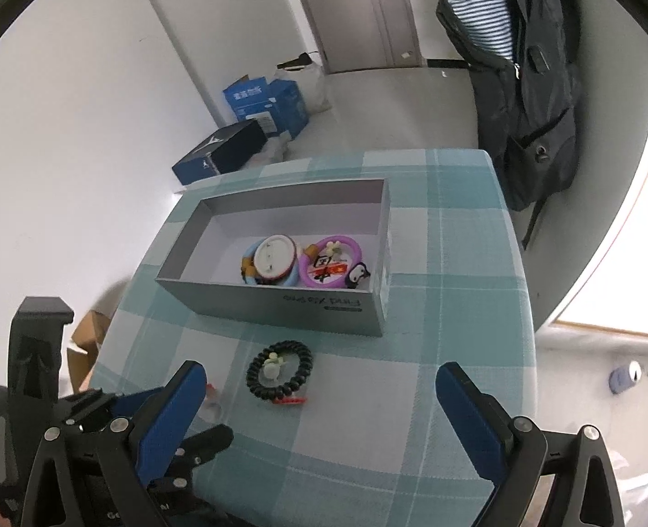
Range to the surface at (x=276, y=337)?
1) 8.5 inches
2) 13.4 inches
1) 8.5 inches
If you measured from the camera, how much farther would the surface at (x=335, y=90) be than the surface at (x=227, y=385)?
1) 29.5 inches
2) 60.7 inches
2) 60.7 inches
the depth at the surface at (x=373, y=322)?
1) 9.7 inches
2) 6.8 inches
2) 6.8 inches
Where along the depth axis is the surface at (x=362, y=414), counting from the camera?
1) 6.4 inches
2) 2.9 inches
1) 6.4 inches
